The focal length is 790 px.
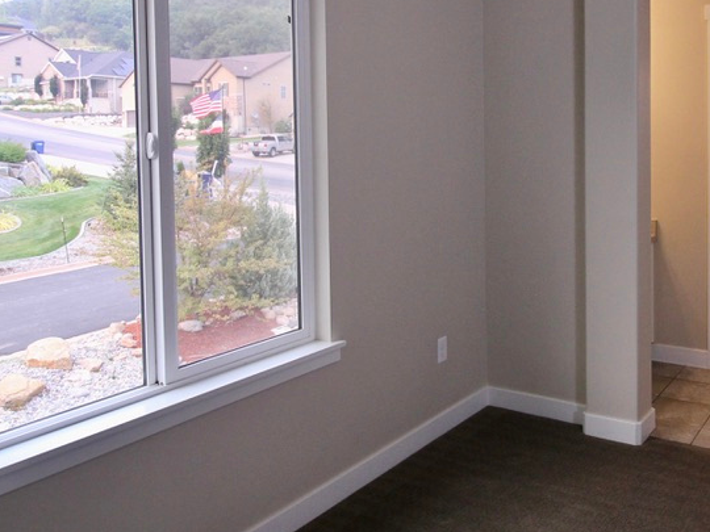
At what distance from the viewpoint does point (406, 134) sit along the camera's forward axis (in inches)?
139

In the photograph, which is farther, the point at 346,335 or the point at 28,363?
the point at 346,335

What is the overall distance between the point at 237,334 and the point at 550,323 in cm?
179

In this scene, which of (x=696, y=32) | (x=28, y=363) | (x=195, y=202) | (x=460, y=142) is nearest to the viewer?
(x=28, y=363)

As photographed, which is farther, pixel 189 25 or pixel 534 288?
pixel 534 288

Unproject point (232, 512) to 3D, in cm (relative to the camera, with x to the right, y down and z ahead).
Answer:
(-41, 84, 281)

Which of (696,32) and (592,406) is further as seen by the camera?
(696,32)

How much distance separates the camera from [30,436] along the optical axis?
7.50ft

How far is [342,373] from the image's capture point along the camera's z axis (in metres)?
3.27

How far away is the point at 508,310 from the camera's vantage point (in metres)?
4.15

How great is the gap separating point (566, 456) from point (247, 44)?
2.27m

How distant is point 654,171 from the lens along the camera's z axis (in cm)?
499

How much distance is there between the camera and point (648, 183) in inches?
142

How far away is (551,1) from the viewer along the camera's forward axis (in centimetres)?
376

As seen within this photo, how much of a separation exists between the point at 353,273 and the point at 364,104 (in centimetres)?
71

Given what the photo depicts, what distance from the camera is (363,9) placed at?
128 inches

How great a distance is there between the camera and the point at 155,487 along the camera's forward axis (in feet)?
8.34

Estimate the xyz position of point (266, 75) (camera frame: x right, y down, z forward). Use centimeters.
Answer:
(-32, -71, 297)

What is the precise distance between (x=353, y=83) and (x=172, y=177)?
95 centimetres

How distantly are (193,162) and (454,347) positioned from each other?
5.96ft

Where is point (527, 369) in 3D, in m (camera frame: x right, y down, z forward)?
(0.92, 0.55, 4.12)

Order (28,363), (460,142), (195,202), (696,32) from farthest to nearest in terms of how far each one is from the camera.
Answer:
(696,32), (460,142), (195,202), (28,363)

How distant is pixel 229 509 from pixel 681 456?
203 cm
